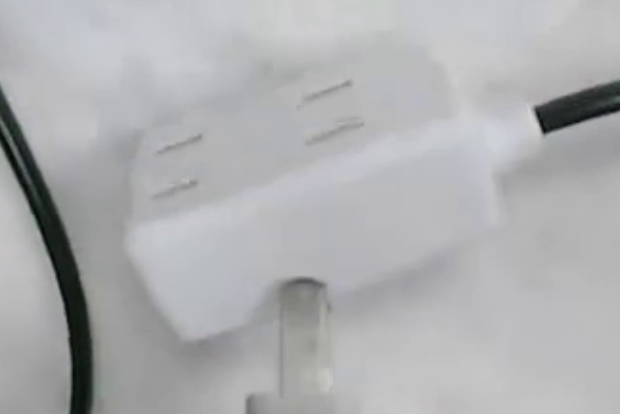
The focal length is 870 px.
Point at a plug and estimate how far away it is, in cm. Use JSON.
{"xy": [345, 173], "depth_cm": 10.5}
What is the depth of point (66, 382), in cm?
14.9
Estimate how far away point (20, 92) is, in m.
0.122
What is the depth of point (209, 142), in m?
0.118
